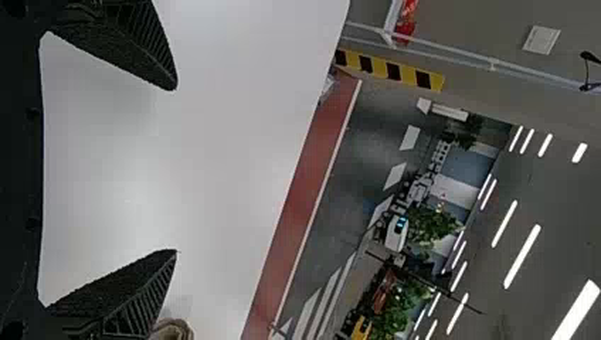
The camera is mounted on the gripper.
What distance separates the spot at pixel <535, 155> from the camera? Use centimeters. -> 711.4
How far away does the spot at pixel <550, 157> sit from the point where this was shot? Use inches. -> 241.1
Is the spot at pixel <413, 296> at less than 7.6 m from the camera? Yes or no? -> No
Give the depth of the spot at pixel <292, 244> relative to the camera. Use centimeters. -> 313.9
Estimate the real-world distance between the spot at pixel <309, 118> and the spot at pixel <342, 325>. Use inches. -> 321.2
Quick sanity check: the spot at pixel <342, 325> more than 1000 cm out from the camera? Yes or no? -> No
